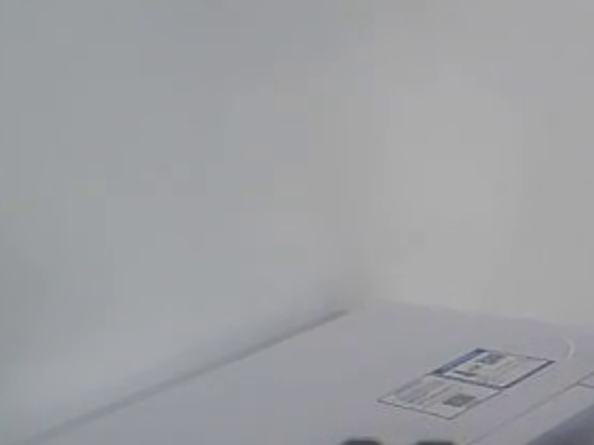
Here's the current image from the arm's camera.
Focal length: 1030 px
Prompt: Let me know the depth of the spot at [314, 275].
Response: Maybe 80.4 centimeters.

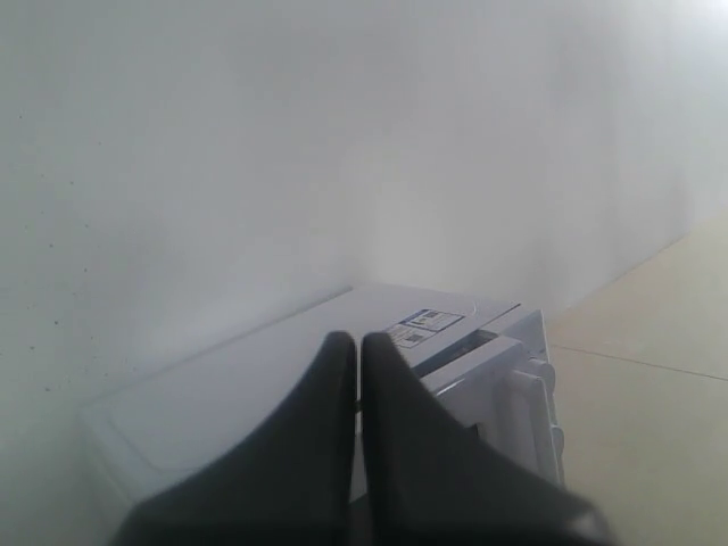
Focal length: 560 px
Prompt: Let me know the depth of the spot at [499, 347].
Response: Maybe 54.3 centimeters.

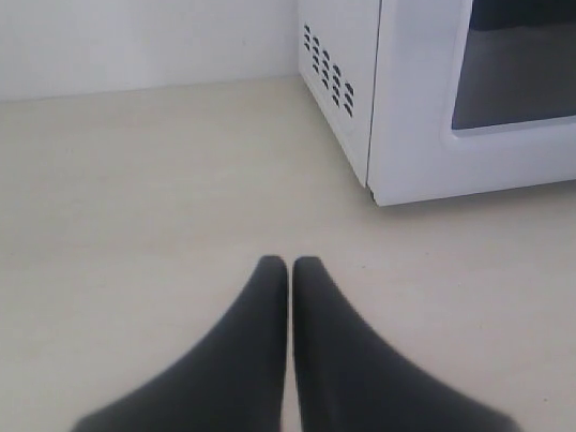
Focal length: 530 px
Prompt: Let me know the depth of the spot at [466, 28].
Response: Maybe 34.1 centimeters.

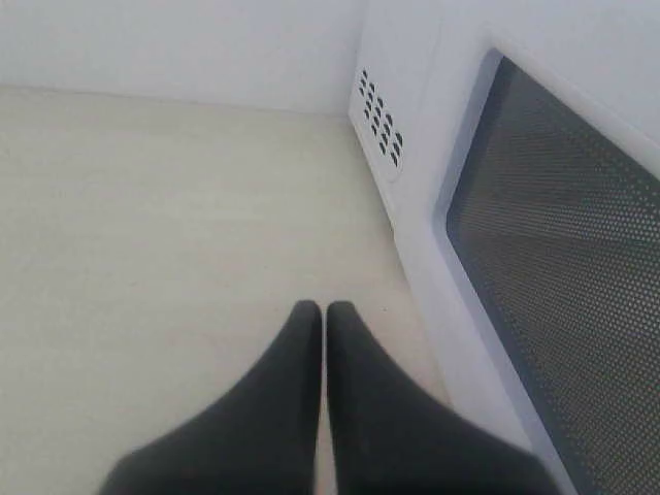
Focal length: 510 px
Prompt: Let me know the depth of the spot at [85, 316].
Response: Maybe 35.0 centimeters.

